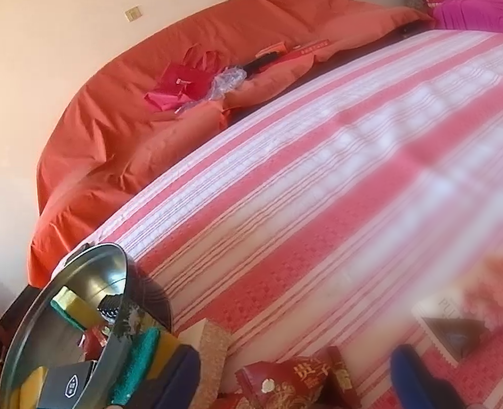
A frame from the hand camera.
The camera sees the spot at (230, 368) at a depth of 9 inches.
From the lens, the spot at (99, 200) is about 39 inches away.
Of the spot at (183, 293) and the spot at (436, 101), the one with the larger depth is the spot at (436, 101).
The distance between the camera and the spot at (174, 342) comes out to 8 inches.
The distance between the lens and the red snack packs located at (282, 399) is 6 inches.
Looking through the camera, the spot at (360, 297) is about 8 inches away.
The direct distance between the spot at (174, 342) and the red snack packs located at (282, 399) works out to 4 inches.
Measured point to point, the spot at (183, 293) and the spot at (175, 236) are 5 inches apart.
